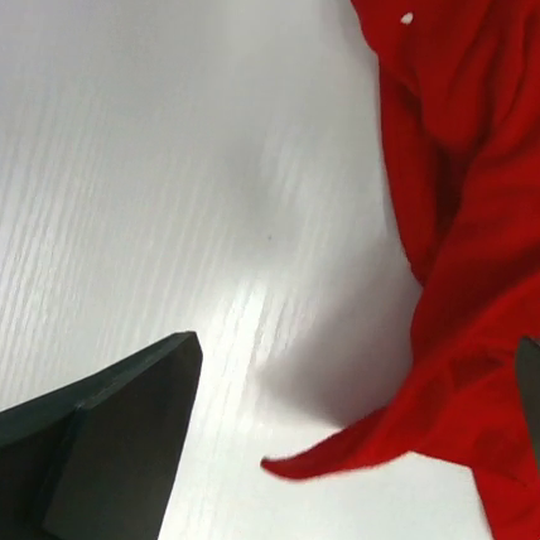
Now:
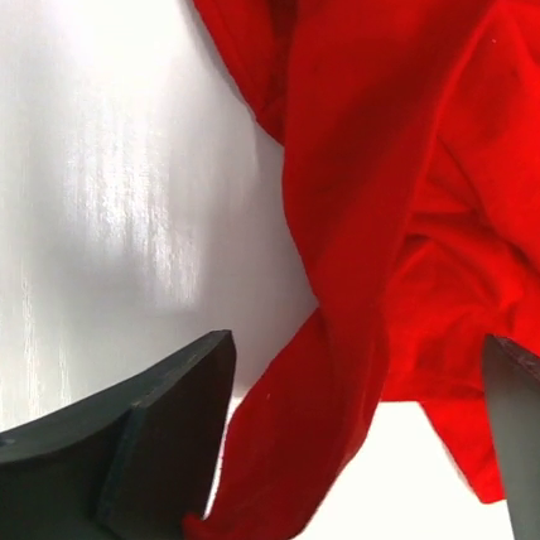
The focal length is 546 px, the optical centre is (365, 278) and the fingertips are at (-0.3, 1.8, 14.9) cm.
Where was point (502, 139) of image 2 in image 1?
out of view
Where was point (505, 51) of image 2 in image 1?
out of view
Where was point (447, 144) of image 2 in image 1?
[532, 313]
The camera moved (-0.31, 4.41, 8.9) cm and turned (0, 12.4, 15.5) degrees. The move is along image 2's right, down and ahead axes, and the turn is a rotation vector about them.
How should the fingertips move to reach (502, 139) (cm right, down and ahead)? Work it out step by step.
Same point in image 1: out of view, so can't triangulate
Estimated depth ≈ 17.0 cm
Right of the camera = (x − centre x) × depth ÷ focal length = (502 − 365) × 17.0 ÷ 546 = 4.3 cm
Down from the camera = (y − centre y) × depth ÷ focal length = (139 − 278) × 17.0 ÷ 546 = -4.3 cm
From the fingertips = (right, down, depth) − fingertips = (4.3, -4.3, 17.0) − (-0.3, 1.8, 14.9) = (4.6, -6.1, 2.1) cm
Between the fingers? no
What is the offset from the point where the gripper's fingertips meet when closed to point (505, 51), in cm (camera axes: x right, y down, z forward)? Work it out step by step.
Same point in image 1: out of view, so can't triangulate
Estimated depth ≈ 16.2 cm
Right of the camera = (x − centre x) × depth ÷ focal length = (505 − 365) × 16.2 ÷ 546 = 4.2 cm
Down from the camera = (y − centre y) × depth ÷ focal length = (51 − 278) × 16.2 ÷ 546 = -6.7 cm
From the fingertips = (right, down, depth) − fingertips = (4.2, -6.7, 16.2) − (-0.3, 1.8, 14.9) = (4.5, -8.5, 1.3) cm
Between the fingers? no
